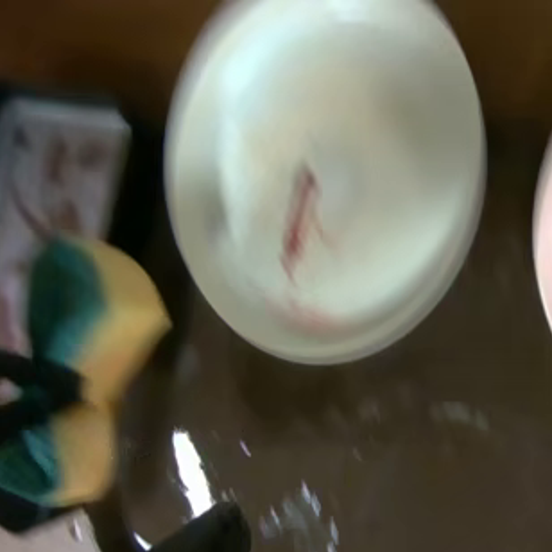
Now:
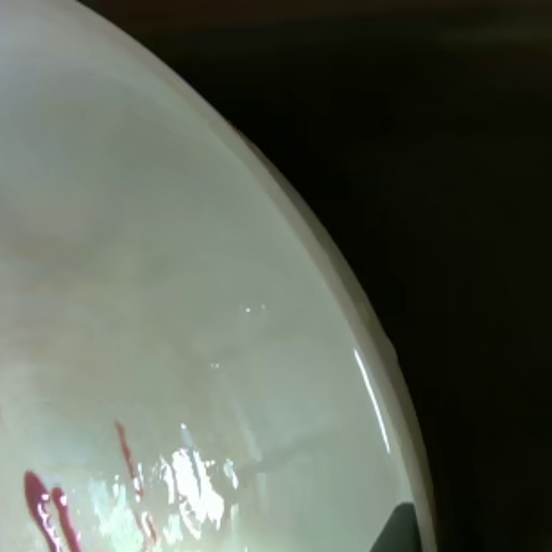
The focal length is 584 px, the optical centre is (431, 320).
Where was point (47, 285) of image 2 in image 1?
[317, 172]
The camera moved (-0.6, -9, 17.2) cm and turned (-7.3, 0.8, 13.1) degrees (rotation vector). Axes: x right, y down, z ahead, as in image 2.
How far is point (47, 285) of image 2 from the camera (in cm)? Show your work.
Same point in image 1: (317, 172)
Lens distortion: small
With the camera's turn undone = (317, 172) rotated by (7.3, -0.8, -13.1) degrees = (263, 122)
Parallax in x = 263 - 47 = 216 px
Pixels from centre = 263 - 431 = -168 px
Depth = (focal length * move right - pixels from centre * move ahead) / parallax = (584 * (-0.6) - (-168) * 17.2) / 216 = (-350.4 - (-2889.6)) / 216 = 2539.2 / 216 = 11.8 cm
